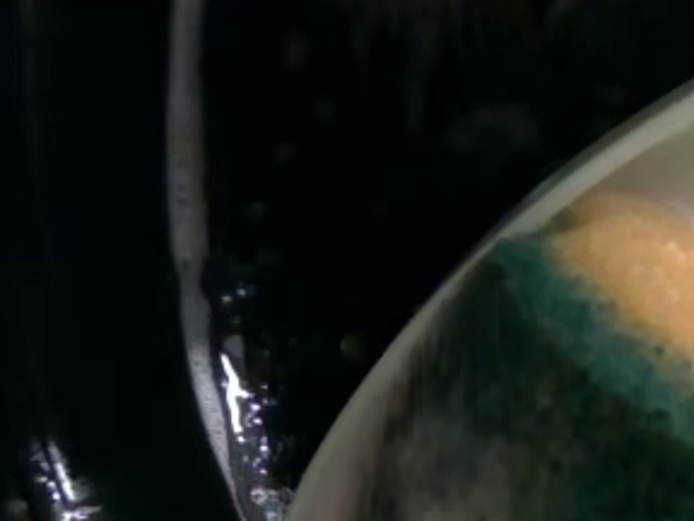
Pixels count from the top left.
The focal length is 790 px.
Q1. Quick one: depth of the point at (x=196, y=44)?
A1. around 83 mm

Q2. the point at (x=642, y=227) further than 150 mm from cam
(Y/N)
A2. N

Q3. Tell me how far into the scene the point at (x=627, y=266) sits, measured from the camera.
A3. around 86 mm

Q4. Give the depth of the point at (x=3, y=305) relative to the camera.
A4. around 92 mm

